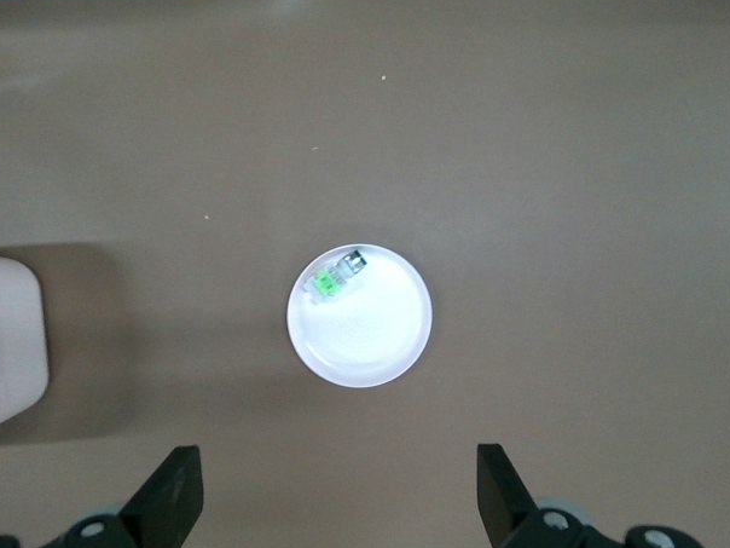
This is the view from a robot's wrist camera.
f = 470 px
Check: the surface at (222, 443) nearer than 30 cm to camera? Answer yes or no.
No
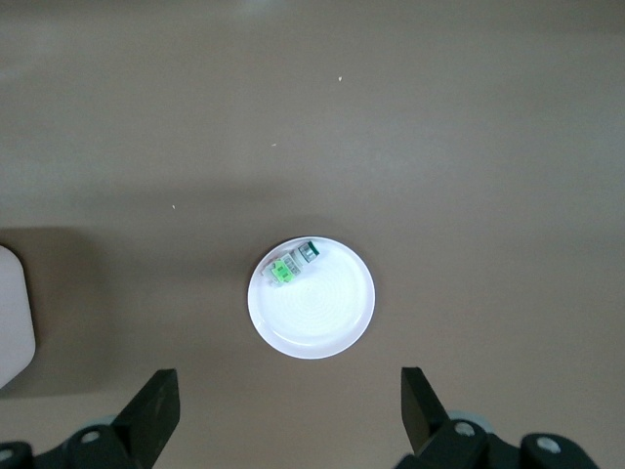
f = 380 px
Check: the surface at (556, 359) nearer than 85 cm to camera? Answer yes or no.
Yes
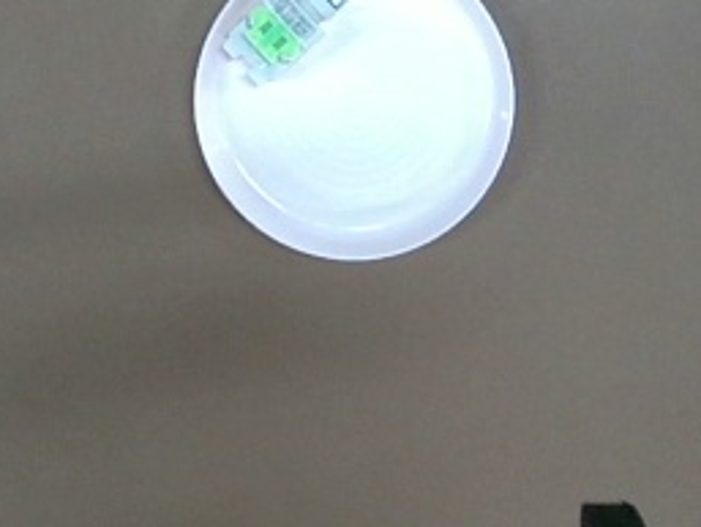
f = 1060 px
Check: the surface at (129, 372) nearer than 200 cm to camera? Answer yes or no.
Yes
